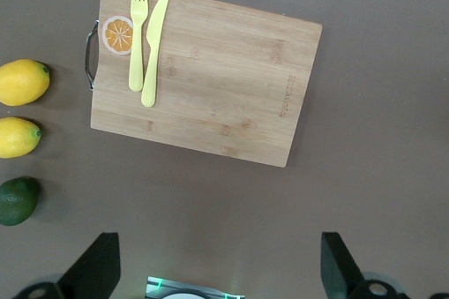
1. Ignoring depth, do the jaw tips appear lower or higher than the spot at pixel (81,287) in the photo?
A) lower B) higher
B)
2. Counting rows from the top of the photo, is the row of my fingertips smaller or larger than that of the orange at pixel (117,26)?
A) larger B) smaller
A)
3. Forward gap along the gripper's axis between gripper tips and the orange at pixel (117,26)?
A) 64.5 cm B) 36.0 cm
B)
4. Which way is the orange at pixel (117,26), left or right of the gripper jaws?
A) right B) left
B)
